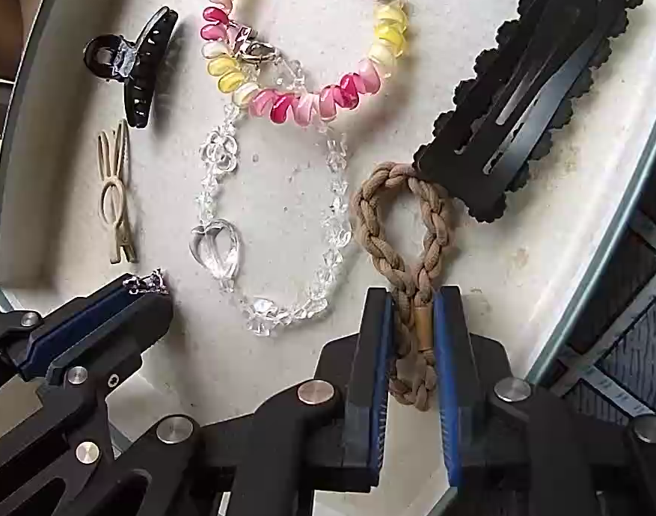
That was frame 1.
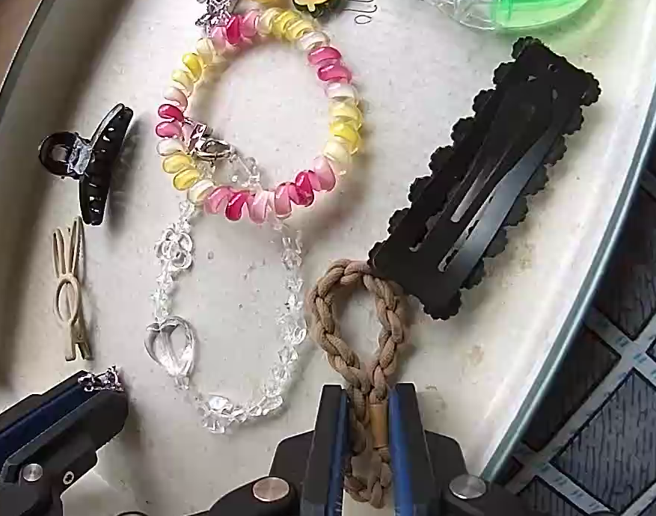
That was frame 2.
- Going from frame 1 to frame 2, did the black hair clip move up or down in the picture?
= down
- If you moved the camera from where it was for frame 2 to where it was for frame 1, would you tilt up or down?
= down
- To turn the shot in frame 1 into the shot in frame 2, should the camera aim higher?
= yes
